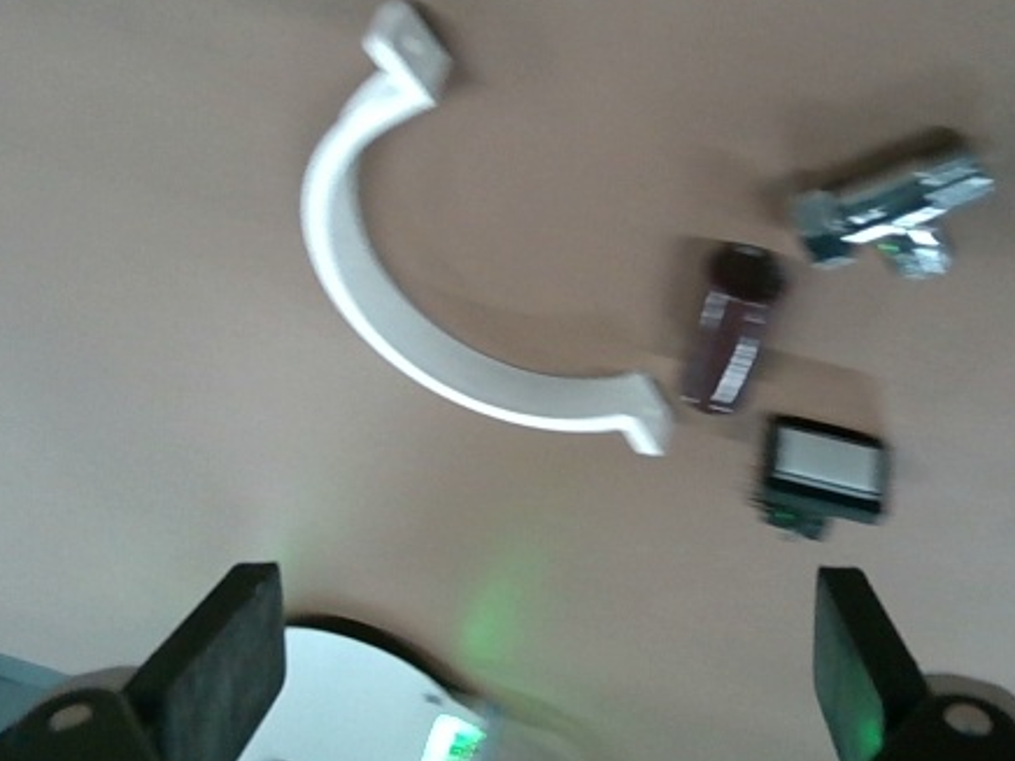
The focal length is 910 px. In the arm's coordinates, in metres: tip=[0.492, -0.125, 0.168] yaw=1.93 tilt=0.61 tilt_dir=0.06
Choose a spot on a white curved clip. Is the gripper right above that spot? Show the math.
White curved clip: at (627, 403)
Where the gripper would land: (677, 139)
Offset right in the picture: about -0.015 m
Offset up in the picture: about -0.117 m
Picture right, in the arm's axes = (cos(yaw), sin(yaw)) = (cos(1.93), sin(1.93)) = (-0.352, 0.936)
Picture up, in the arm's axes = (-sin(yaw), cos(yaw)) = (-0.936, -0.352)
Move = offset right * picture right + offset up * picture up = -0.015 * (-0.352, 0.936) + (-0.117) * (-0.936, -0.352) = (0.115, 0.027) m
New position = tip + move = (0.492, -0.125) + (0.115, 0.027) = (0.607, -0.098) m
Distance to move = sqrt(0.115^2 + 0.027^2) = 0.118 m
Lined up (within 0.02 m)? 0.118 >= 0.02, so no
